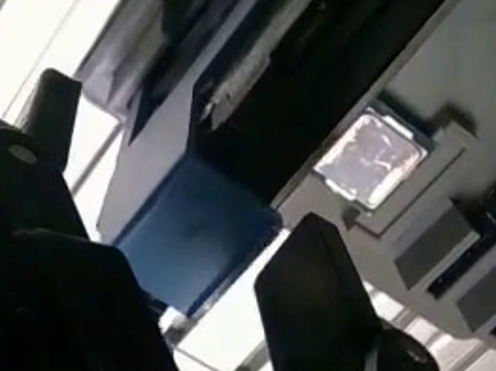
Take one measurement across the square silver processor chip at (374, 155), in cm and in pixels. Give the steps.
Real size ≈ 3.4 cm
Edge pixels: (337, 193), (405, 125)
Size in pixels = sqrt((405 - 337)^2 + (193 - 125)^2) = 96 px
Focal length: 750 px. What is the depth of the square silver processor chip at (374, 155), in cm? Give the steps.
Distance = focal length * real size / size in pixels = 750 * 3.4 / 96 = 26.6 cm
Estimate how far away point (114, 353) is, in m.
0.079
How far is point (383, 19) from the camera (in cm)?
11.4
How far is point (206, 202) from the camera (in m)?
0.125
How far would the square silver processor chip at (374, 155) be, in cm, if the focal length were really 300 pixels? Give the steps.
Distance = focal length * real size / size in pixels = 300 * 3.4 / 96 = 10.6 cm
